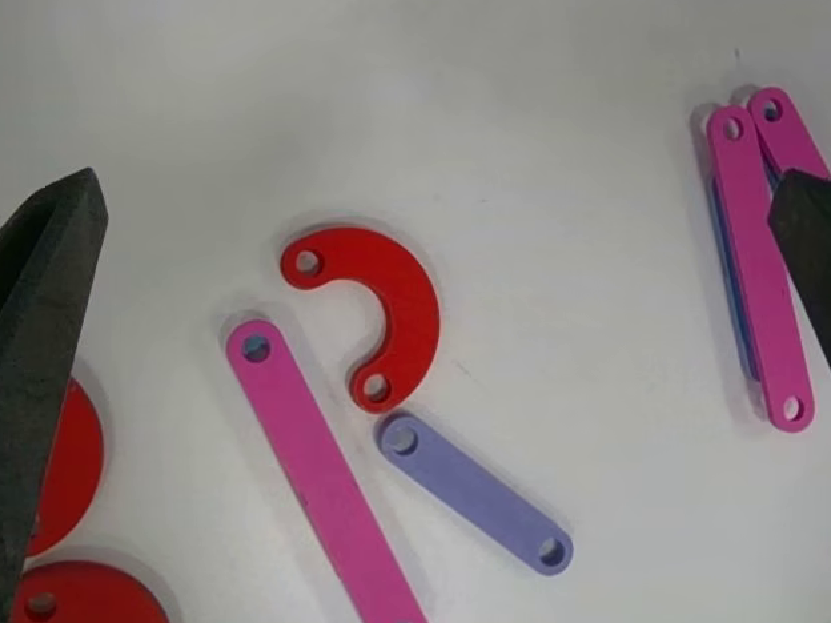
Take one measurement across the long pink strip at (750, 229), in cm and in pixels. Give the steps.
Real size: about 13.1 cm
Edges: (724, 107), (794, 432)
Size in pixels = sqrt((794 - 724)^2 + (432 - 107)^2) = 332 px
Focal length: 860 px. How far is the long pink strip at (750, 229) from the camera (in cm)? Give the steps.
Distance = focal length * real size / size in pixels = 860 * 13.1 / 332 = 33.9 cm
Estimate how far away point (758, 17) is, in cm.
35.2
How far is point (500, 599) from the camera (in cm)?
31.7
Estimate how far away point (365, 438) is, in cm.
30.9
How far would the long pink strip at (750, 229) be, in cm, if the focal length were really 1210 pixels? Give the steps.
Distance = focal length * real size / size in pixels = 1210 * 13.1 / 332 = 47.7 cm
